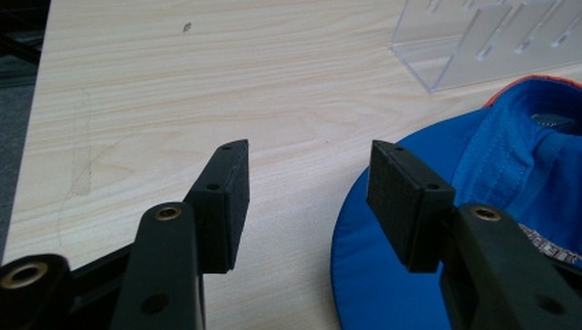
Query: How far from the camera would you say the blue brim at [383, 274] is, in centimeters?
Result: 13.7 cm
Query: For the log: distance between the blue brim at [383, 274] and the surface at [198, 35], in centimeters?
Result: 24.2 cm
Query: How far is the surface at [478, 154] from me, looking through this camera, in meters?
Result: 0.160 m
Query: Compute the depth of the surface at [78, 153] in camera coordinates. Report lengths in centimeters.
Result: 18.1 cm
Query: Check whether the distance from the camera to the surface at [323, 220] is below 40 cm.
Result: Yes
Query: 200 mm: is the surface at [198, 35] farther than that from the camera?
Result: Yes
